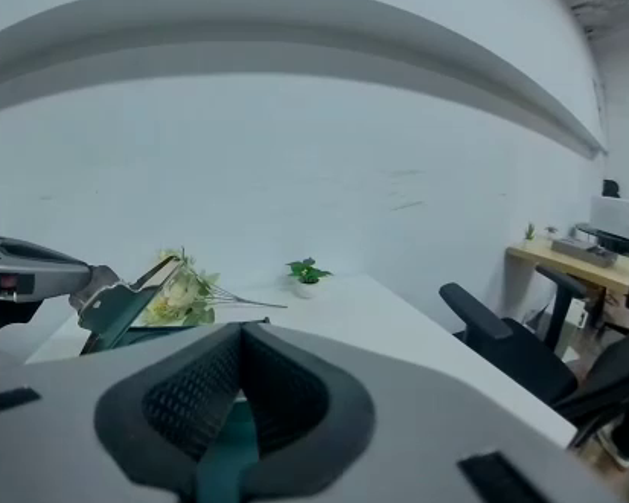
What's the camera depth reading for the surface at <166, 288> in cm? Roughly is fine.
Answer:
41
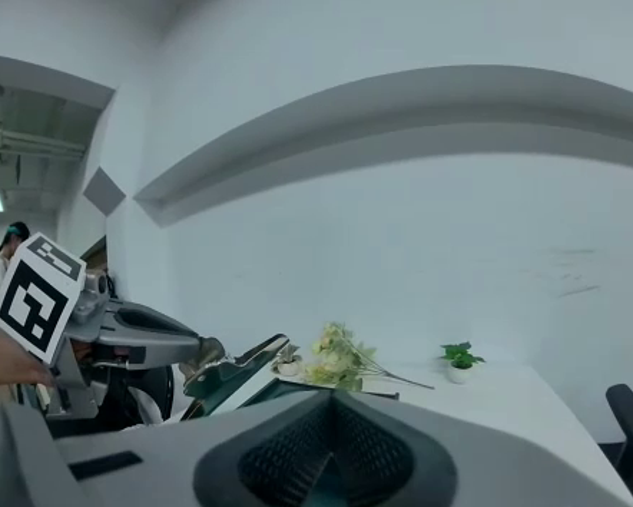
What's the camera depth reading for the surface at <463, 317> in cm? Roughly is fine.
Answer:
46
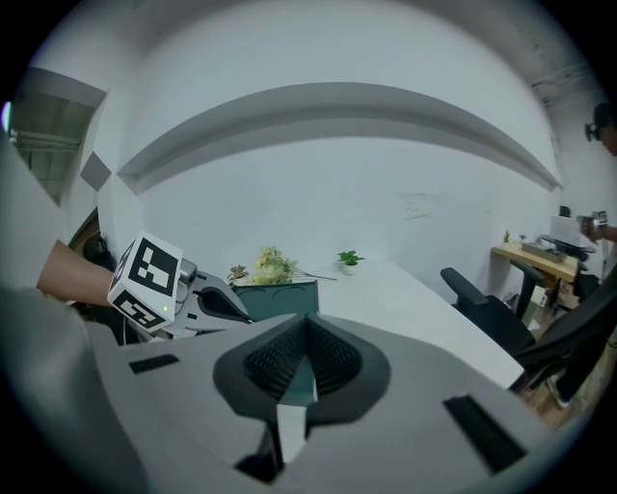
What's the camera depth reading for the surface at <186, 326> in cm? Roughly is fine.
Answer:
13
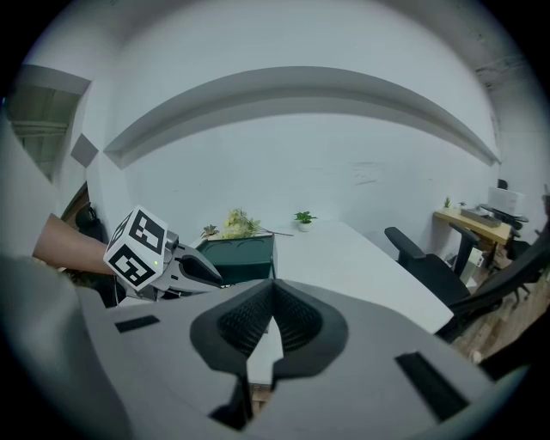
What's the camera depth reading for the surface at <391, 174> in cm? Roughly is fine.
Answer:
59
